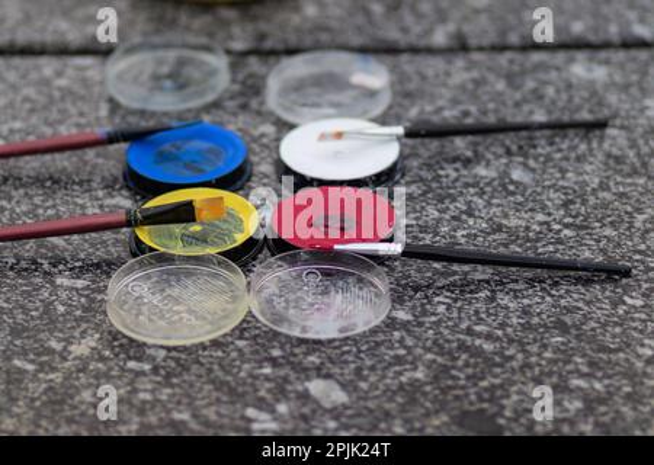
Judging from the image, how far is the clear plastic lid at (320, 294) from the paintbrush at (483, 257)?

~3.0 in.

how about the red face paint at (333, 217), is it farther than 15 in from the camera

Yes.

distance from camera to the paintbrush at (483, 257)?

~26.6 in.

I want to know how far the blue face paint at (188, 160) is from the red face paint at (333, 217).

~3.6 in.

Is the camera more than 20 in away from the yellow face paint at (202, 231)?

Yes.

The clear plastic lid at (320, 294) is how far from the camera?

~26.4 in.

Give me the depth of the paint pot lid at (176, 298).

~26.2 in.

